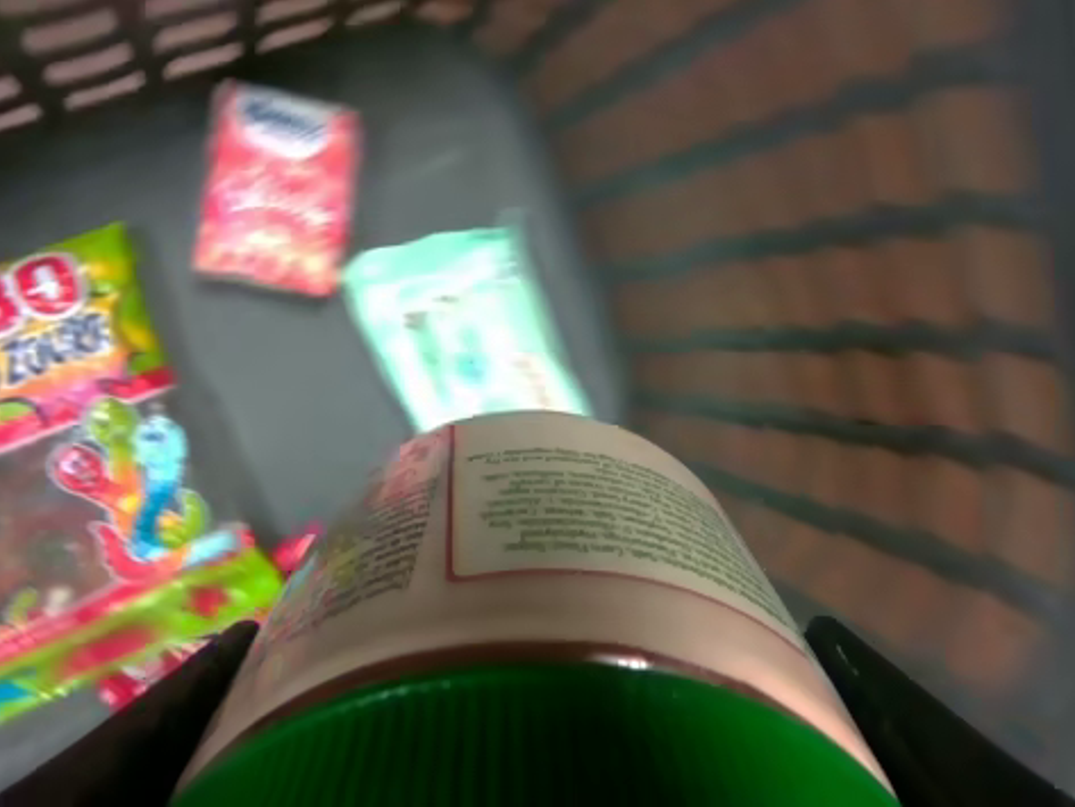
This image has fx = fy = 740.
What's the red packet seen at (280,192)'s width? No need to be exact. Use a full sentence. To grasp the red packet seen at (280,192), the gripper must open about 5 cm.
Estimate the camera's range to the pale green packet seen at (467,330). No need to be exact. Use a full sentence. The pale green packet seen at (467,330) has a depth from the camera of 32 cm.
If I'm looking through this camera, how far away is the candy bag? No need to be exact. Use a full sentence. Along the camera's viewing axis, the candy bag is 26 cm out.
ok so the red packet seen at (280,192) and the green-lidded jar, which one is further away from the camera in this shot
Use a full sentence. Checking the red packet seen at (280,192) against the green-lidded jar, the farther from the camera turns out to be the red packet.
